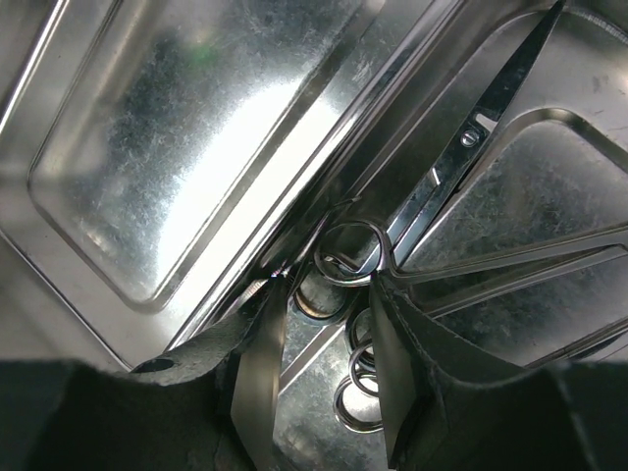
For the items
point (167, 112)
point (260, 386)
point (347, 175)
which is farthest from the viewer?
point (167, 112)

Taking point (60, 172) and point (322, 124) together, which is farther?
point (60, 172)

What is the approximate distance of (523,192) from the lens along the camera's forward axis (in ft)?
0.44

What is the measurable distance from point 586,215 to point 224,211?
13.0 cm

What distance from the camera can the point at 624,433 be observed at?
3.0 cm

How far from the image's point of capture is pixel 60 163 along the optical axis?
19.7cm

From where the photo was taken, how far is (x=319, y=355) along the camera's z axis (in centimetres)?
16.7

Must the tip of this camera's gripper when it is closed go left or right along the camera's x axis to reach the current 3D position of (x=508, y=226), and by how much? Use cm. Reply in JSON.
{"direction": "right", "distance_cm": 6.0}

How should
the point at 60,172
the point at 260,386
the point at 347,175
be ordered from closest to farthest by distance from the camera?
the point at 260,386
the point at 347,175
the point at 60,172

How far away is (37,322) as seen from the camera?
7.37 inches

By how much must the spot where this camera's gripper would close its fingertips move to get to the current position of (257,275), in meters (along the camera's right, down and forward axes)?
(-0.026, -0.002, 0.015)

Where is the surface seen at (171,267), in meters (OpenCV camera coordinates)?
(-0.061, 0.014, 0.185)

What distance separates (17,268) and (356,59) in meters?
0.18

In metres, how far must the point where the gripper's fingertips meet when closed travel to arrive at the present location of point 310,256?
0.02

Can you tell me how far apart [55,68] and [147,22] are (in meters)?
0.05

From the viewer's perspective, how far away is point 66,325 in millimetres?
197

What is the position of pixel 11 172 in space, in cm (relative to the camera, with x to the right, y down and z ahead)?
(-14.6, -3.1, 21.0)

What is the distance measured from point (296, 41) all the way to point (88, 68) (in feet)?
0.31

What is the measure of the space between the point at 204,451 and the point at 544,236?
0.12 metres

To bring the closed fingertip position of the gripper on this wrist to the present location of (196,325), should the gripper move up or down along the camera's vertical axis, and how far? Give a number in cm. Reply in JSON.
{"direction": "down", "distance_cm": 2.0}

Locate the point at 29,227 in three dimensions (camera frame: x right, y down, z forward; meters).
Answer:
(-0.138, -0.004, 0.210)

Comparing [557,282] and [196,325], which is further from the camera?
[196,325]

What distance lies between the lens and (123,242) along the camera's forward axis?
0.19 metres

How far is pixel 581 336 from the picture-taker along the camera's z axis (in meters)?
0.13

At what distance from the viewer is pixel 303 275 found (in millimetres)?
162

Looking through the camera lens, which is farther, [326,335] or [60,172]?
[60,172]

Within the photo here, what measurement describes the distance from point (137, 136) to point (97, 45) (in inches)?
1.65
